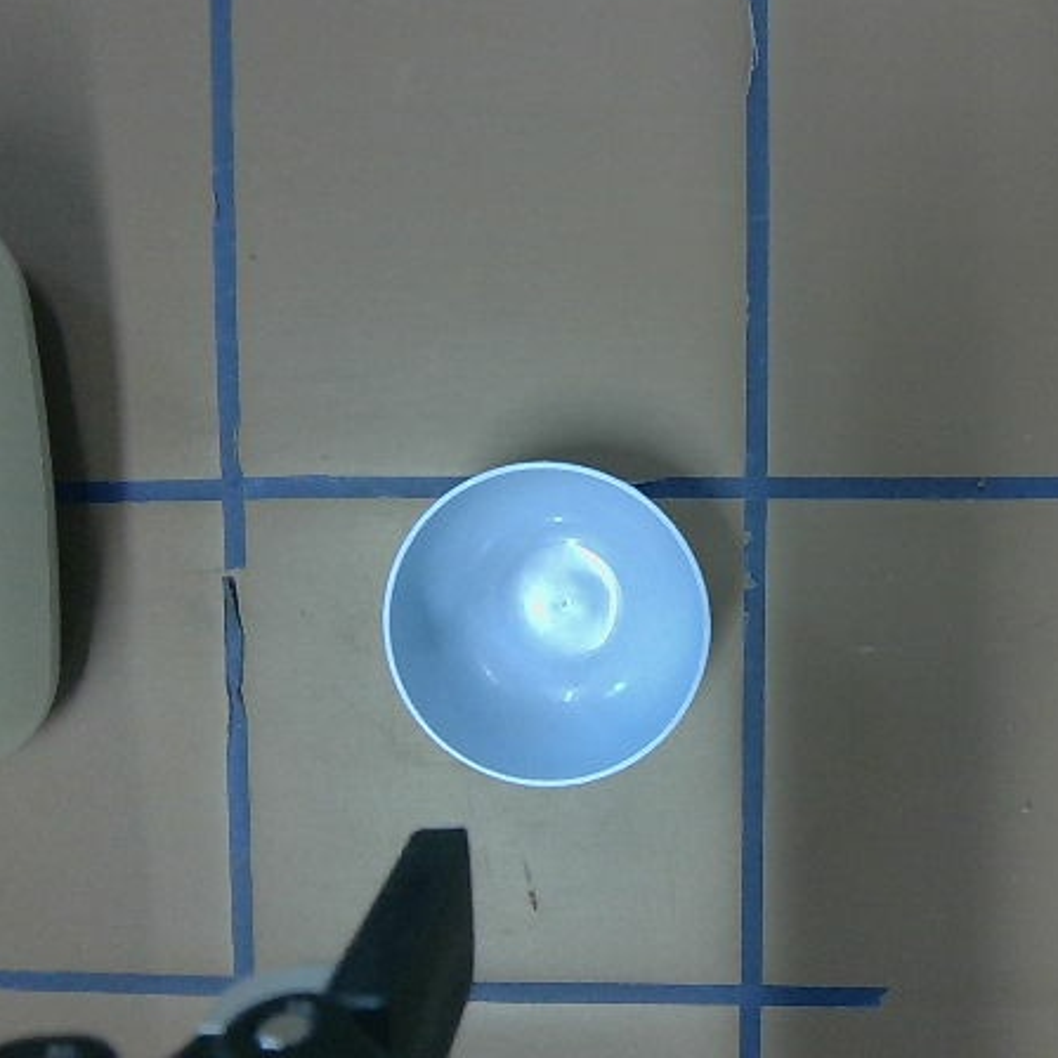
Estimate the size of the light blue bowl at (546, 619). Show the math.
True span ≈ 13.8 cm
Edges: (383, 624), (709, 624)
Span in the image = 709 − 383 = 326 px
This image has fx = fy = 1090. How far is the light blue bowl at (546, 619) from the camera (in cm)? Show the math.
Depth = focal length × true span ÷ span in the image = 1090 × 13.8 ÷ 326 = 46.1 cm
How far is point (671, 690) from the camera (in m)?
0.48
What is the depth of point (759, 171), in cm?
49.3
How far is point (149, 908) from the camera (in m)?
0.53
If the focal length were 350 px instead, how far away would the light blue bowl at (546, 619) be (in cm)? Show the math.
Depth = focal length × true span ÷ span in the image = 350 × 13.8 ÷ 326 = 14.8 cm
